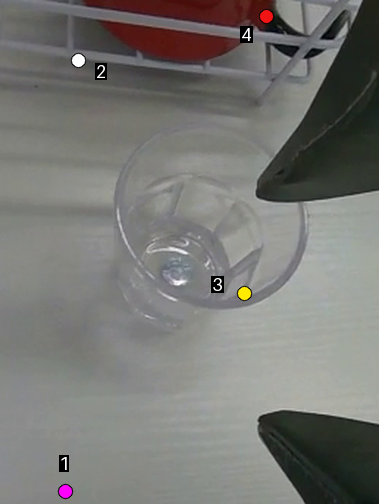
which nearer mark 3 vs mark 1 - mark 1
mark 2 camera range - 27.1 centimetres
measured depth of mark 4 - 25.2 centimetres
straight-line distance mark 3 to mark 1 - 10.9 centimetres
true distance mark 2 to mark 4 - 8.6 centimetres
